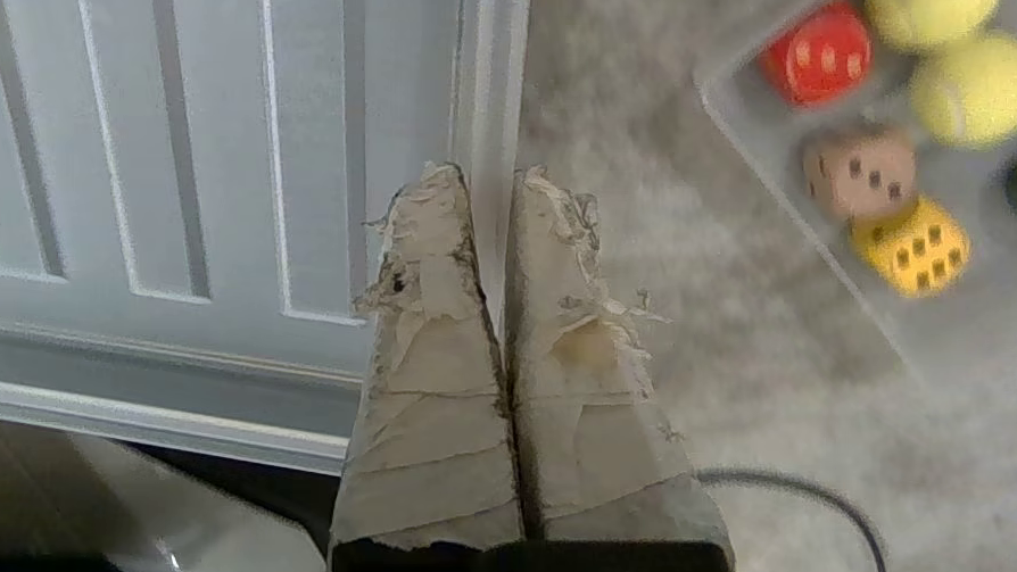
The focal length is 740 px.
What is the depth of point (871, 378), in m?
0.532
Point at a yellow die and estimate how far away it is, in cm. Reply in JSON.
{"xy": [912, 247], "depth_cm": 44.8}
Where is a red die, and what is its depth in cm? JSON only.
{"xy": [816, 59], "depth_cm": 41.2}
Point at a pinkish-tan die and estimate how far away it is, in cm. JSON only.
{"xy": [857, 162], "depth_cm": 43.2}
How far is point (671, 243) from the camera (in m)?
0.519
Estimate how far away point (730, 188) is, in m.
0.499
